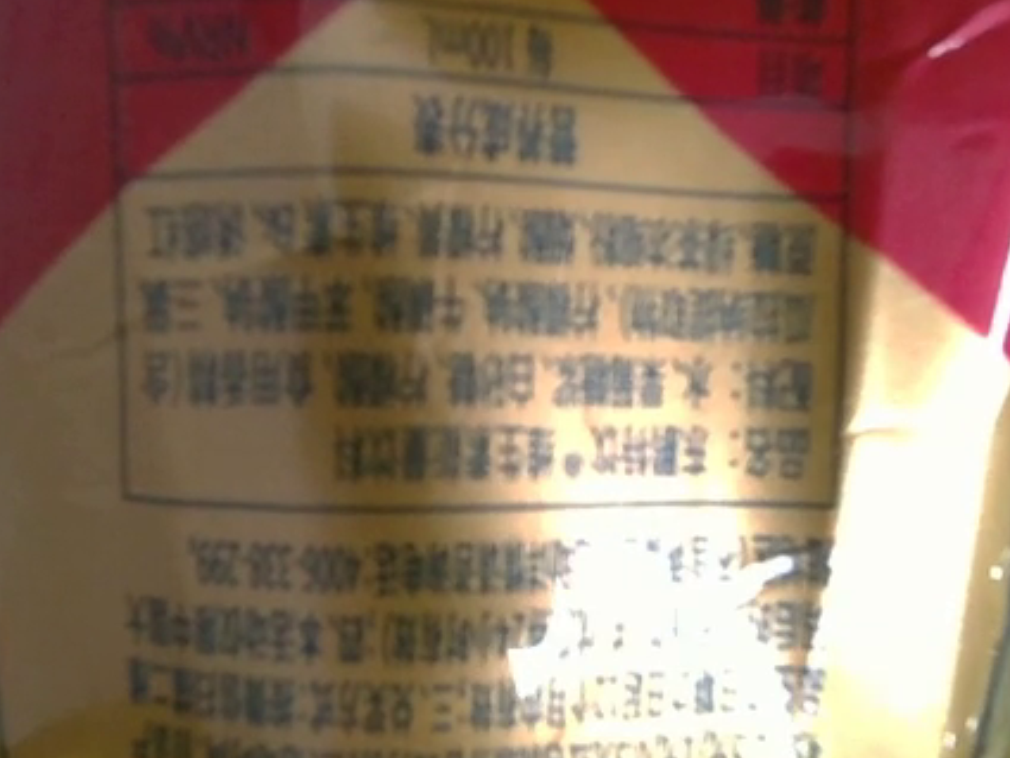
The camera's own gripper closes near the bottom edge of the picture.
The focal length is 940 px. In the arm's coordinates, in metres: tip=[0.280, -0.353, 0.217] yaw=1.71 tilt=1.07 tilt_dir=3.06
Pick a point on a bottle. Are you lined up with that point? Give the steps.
Bottle: at (519, 426)
Spot straight below the gripper: (495, 751)
Offset right in the picture ≈ -0.020 m (measured in the arm's xy plane; from this camera angle, the point appears right of the landing spot)
Offset up in the picture ≈ 0.004 m
Picture right, in the arm's axes = (cos(yaw), sin(yaw)) = (cos(1.71), sin(1.71)) = (-0.139, 0.990)
Picture up, in the arm's axes = (-sin(yaw), cos(yaw)) = (-0.990, -0.139)
Move = offset right × picture right + offset up × picture up = -0.020 × (-0.139, 0.990) + 0.004 × (-0.990, -0.139) = (-0.001, -0.020) m
Target = tip + move = (0.280, -0.353) + (-0.001, -0.020) = (0.279, -0.373) m
Length of the move = √((-0.001)² + (-0.020)²) = 0.02002 m
Lined up (within 0.02 m)? 0.02002 ≥ 0.02, so no
